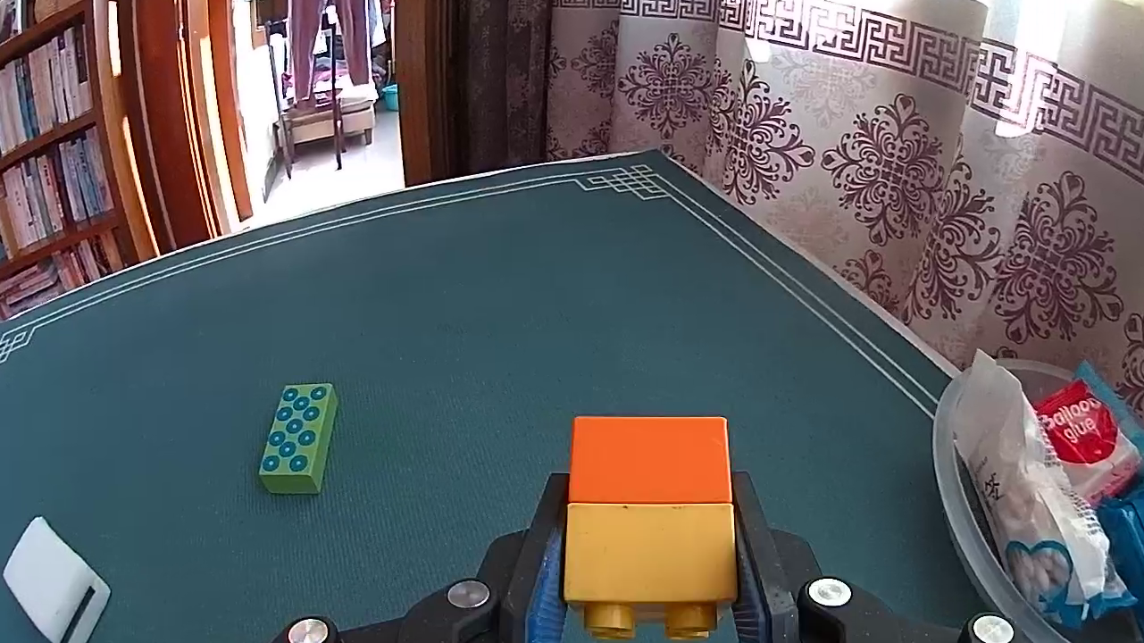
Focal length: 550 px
Which is at a greater distance from the camera, the green block seen at (295, 445) or the yellow brick seen at (628, 554)?
Answer: The green block is deeper.
Let me know the depth of the orange-and-yellow block seen at (652, 509). (Unit: cm)
Answer: Depth: 10.0 centimeters.
Compute the real length of the orange brick seen at (622, 457). (Unit: cm)
Answer: It's about 3.1 centimeters long.
Grasp planning: width of the orange-and-yellow block seen at (652, 509) (cm)?
Answer: Close to 3.1 centimeters.
